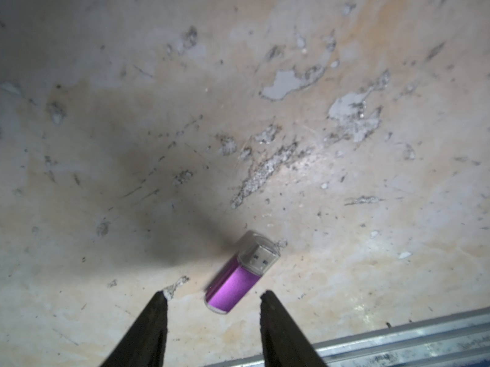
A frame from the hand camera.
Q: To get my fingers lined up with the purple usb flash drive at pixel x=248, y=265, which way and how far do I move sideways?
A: Right 0.014 metres.
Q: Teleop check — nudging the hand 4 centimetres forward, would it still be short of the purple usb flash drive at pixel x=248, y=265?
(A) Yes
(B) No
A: (B) No
